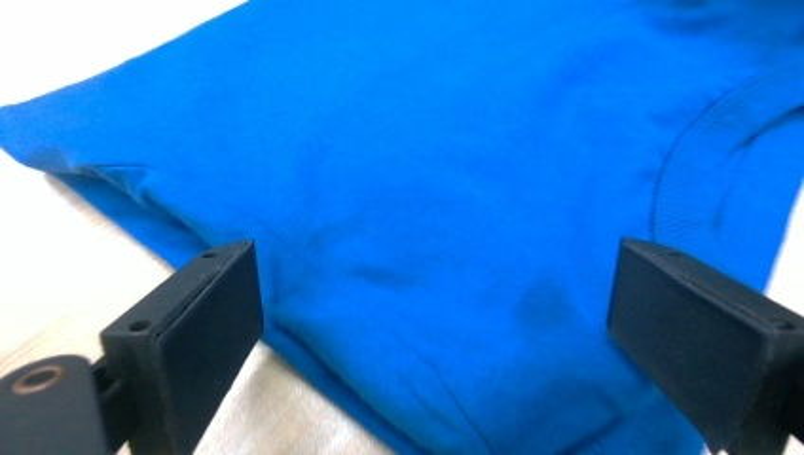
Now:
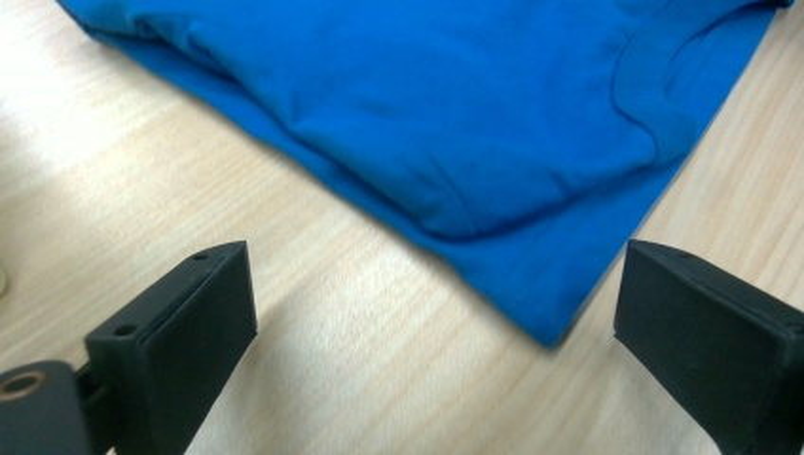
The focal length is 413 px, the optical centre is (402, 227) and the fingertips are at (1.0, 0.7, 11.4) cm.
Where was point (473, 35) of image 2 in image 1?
[484, 159]
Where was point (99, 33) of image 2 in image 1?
[39, 169]
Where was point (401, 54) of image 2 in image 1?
[402, 193]
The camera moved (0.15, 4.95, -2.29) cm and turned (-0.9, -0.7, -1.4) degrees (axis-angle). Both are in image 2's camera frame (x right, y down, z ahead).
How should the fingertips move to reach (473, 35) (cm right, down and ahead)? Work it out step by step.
Match in image 1: (484, 159)
Lens distortion: small
Corrected for the turn = (484, 159) rotated by (0.9, 0.7, 1.4) degrees = (491, 154)
Disparity in y = 154 - 35 = 119 px
Pixels from centre = 154 - 227 = -73 px
Depth = (focal length × move down - pixels from centre × move ahead) / disparity = (413 × 4.95 - (-73) × (-2.29)) / 119 = (2044.35 - 167.17) / 119 = 1877.18 / 119 = 15.8 cm
Right of the camera = (x - centre x) × depth / focal length = (473 - 402) × 15.8 / 413 = 2.7 cm
Down from the camera = (y - centre y) × depth / focal length = (35 - 227) × 15.8 / 413 = -7.3 cm
From the fingertips = (right, down, depth) - fingertips = (2.7, -7.3, 15.8) - (1.0, 0.7, 11.4) = (1.7, -8.0, 4.4) cm
Between the fingers? no
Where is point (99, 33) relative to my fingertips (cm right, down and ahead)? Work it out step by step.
Match in image 1: (39, 169)
Lens distortion: small
Corrected for the turn = (39, 169) rotated by (0.9, 0.7, 1.4) degrees = (49, 154)
Disparity in y = 154 - 33 = 121 px
Pixels from centre = 154 - 227 = -73 px
Depth = (focal length × move down - pixels from centre × move ahead) / disparity = (413 × 4.95 - (-73) × (-2.29)) / 121 = (2044.35 - 167.17) / 121 = 1877.18 / 121 = 15.5 cm
Right of the camera ≈ -11.5 cm
Down from the camera ≈ -7.4 cm
From the fingertips = (right, down, depth) - fingertips = (-11.5, -7.4, 15.5) - (1.0, 0.7, 11.4) = (-12.5, -8.1, 4.1) cm
Between the fingers? no
